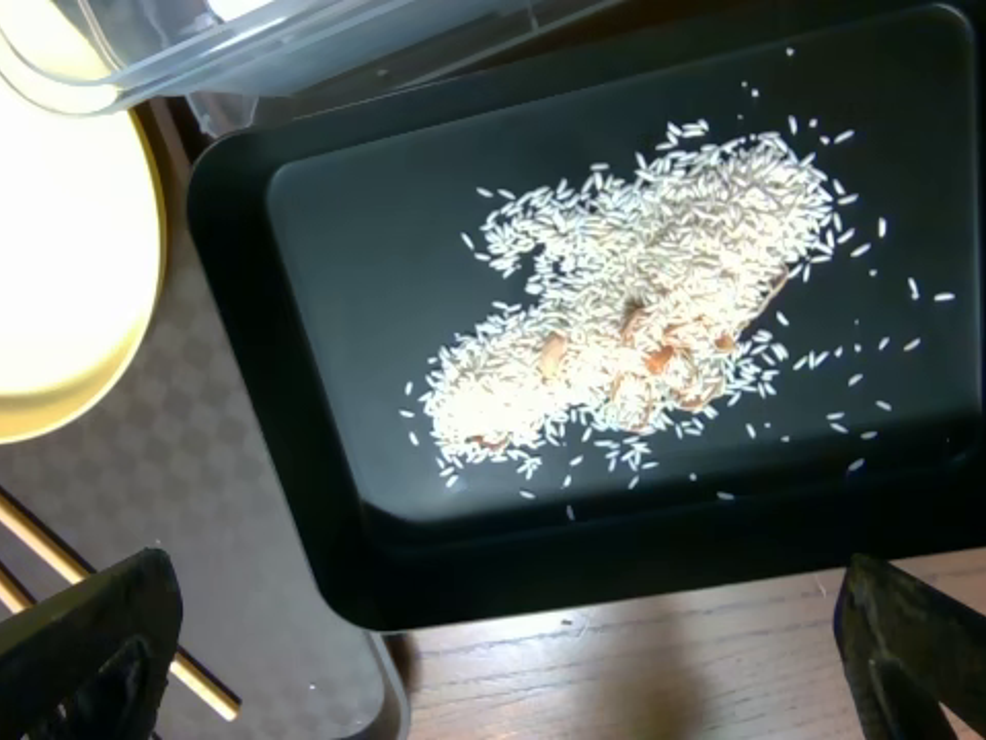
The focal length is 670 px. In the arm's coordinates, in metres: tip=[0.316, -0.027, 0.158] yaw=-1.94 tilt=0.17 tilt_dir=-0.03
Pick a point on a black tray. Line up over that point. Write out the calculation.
Black tray: at (333, 198)
Where the gripper would land: (525, 344)
Error right in the image ≈ -0.072 m
Error up in the image ≈ 0.053 m
Image right, in the arm's axes = (cos(yaw), sin(yaw)) = (cos(-1.94), sin(-1.94)) = (-0.361, -0.933)
Image up, in the arm's axes = (-sin(yaw), cos(yaw)) = (0.933, -0.361)
Move = error right * image right + error up * image up = -0.072 * (-0.361, -0.933) + 0.053 * (0.933, -0.361) = (0.075, 0.048) m
Goal = tip + move = (0.316, -0.027) + (0.075, 0.048) = (0.391, 0.021) m
Distance to move = sqrt(0.075^2 + 0.048^2) = 0.089 m
Lined up to begin with (within 0.02 m)? 0.089 >= 0.02, so no
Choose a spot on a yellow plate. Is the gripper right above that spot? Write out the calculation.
Yellow plate: at (5, 223)
Where the gripper would land: (525, 344)
Error right in the image ≈ -0.204 m
Error up in the image ≈ 0.042 m
Image right, in the arm's axes = (cos(yaw), sin(yaw)) = (cos(-1.94), sin(-1.94)) = (-0.361, -0.933)
Image up, in the arm's axes = (-sin(yaw), cos(yaw)) = (0.933, -0.361)
Move = error right * image right + error up * image up = -0.204 * (-0.361, -0.933) + 0.042 * (0.933, -0.361) = (0.113, 0.175) m
Goal = tip + move = (0.316, -0.027) + (0.113, 0.175) = (0.429, 0.148) m
Distance to move = sqrt(0.113^2 + 0.175^2) = 0.208 m
Lined up (within 0.02 m)? 0.208 >= 0.02, so no
